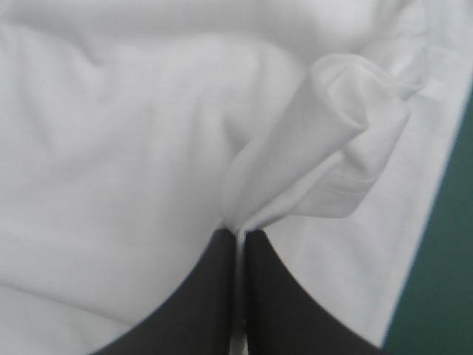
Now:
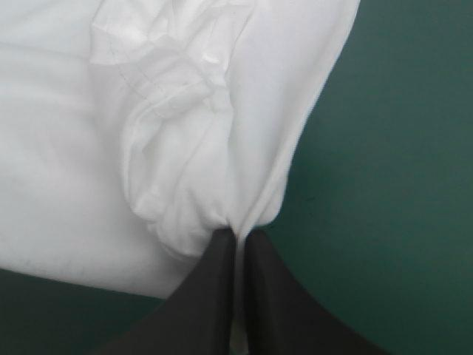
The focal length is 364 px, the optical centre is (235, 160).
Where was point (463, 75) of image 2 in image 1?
out of view
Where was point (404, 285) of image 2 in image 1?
out of view
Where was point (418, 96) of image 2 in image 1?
out of view
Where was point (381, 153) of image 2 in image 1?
out of view
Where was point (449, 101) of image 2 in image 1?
out of view
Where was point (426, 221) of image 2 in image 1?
out of view
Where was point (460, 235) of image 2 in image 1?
out of view
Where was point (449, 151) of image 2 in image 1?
out of view
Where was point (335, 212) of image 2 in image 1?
out of view
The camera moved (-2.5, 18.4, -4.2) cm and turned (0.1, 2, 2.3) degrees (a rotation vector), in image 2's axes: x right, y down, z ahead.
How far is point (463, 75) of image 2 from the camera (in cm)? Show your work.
In image 1: out of view, so can't triangulate
Depth ≈ 21.9 cm
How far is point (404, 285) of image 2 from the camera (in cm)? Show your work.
In image 1: out of view, so can't triangulate
Depth ≈ 23.9 cm
